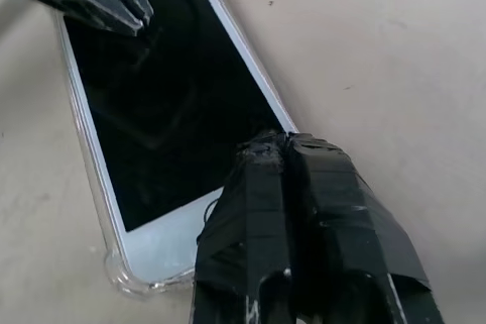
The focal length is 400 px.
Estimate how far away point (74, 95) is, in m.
0.13
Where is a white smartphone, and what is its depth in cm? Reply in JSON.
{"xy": [150, 156], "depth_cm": 11.4}
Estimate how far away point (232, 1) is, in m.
0.14
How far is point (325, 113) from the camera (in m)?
0.12
